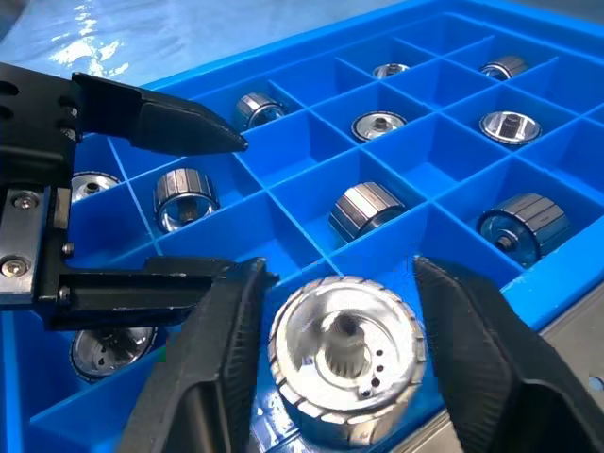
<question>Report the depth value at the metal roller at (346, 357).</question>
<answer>0.106 meters from the camera.</answer>
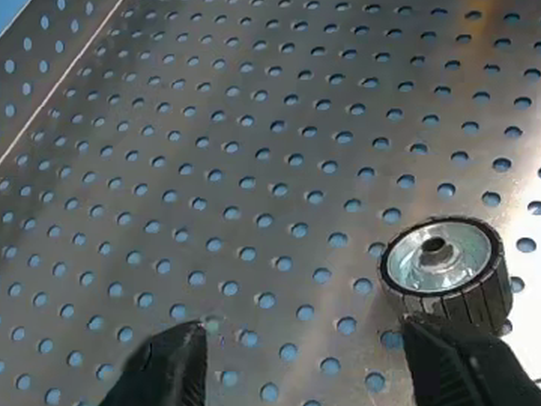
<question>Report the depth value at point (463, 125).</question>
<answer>0.256 meters from the camera.</answer>
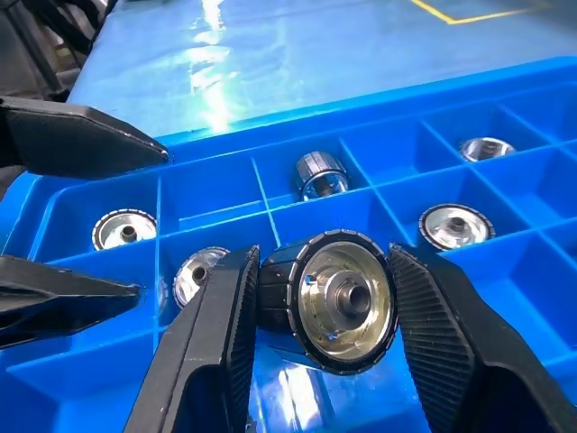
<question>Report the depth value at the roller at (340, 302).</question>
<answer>0.085 meters from the camera.</answer>
